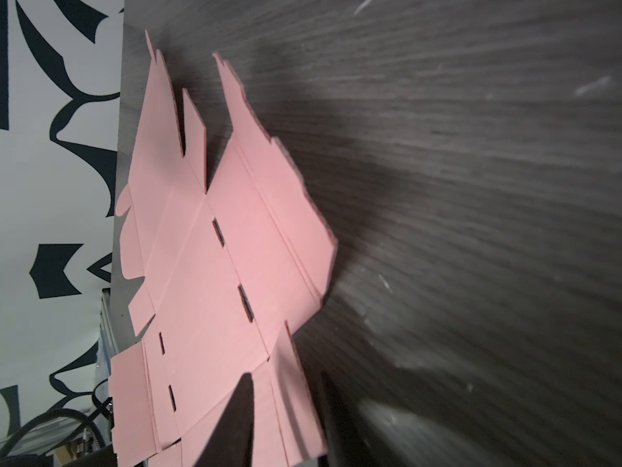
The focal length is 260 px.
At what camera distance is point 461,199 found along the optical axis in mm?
69

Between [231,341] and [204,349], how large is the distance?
0.04 m

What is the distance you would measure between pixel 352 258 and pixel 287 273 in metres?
0.03

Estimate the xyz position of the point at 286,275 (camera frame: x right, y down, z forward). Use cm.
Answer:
(-1.1, 1.6, 10.9)

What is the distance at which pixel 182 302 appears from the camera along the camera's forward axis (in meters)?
0.18

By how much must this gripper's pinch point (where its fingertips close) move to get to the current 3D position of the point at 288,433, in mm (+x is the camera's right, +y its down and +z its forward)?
(2, 21, 7)

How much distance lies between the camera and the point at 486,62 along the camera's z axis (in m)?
0.07

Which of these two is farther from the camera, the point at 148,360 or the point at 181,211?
the point at 148,360

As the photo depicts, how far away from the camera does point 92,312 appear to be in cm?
48.7

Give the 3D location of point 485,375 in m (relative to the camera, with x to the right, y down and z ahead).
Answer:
(0.040, 0.031, 0.065)

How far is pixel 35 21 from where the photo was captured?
1.075 ft

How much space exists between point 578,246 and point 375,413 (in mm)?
66

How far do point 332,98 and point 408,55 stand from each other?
0.03 metres

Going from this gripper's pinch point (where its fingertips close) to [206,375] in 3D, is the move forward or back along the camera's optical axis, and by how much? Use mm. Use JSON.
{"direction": "forward", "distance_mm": 62}

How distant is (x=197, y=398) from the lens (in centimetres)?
16.3

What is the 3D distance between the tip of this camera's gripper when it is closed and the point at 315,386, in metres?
0.01

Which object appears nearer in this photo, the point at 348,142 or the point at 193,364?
the point at 348,142

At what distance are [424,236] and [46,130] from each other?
55.0cm

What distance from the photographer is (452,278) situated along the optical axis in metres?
0.07

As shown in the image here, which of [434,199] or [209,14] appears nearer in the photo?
[434,199]

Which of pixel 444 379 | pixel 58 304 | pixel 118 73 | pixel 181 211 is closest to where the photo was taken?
pixel 444 379

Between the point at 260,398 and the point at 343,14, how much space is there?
0.482 ft

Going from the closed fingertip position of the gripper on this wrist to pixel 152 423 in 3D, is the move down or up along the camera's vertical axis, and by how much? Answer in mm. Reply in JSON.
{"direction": "down", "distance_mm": 110}

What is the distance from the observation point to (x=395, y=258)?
0.08 m

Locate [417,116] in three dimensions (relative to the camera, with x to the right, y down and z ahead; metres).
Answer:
(0.029, -0.030, 0.076)

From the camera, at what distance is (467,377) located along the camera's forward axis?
0.07 m

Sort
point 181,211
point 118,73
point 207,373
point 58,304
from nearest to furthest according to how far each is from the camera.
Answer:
1. point 207,373
2. point 181,211
3. point 118,73
4. point 58,304
